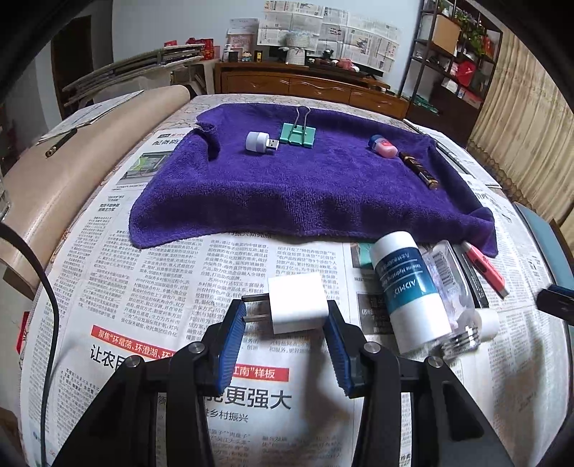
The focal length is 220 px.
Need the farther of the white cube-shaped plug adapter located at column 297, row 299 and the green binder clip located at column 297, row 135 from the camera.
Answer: Of the white cube-shaped plug adapter located at column 297, row 299 and the green binder clip located at column 297, row 135, the more distant from the viewpoint is the green binder clip.
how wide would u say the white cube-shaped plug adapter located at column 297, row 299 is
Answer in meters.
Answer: The white cube-shaped plug adapter located at column 297, row 299 is roughly 0.028 m across.
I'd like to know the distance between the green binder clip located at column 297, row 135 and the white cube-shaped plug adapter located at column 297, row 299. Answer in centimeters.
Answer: The distance separating the green binder clip located at column 297, row 135 and the white cube-shaped plug adapter located at column 297, row 299 is roughly 21.8 cm.
